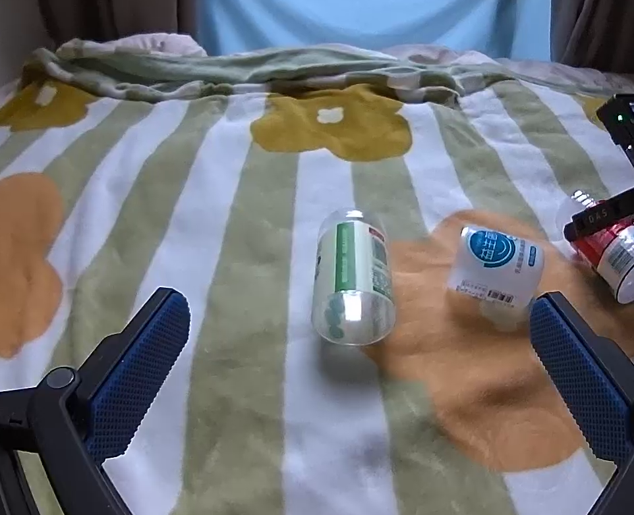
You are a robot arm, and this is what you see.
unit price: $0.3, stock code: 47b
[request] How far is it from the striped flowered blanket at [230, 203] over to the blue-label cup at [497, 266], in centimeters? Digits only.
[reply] 28.2
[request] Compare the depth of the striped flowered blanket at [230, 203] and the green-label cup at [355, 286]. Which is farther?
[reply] striped flowered blanket
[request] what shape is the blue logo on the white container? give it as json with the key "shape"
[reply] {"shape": "circle"}
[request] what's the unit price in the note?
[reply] $0.3 per unit
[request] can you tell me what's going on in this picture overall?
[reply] a gripper is reaching over a patterned blanket with a few small containers on it. one is clear with a green label, one is white with blue printing, and one at the right has a red label next to a black device. there's blue fabric in the background between dark curtains.
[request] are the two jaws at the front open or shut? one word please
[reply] open
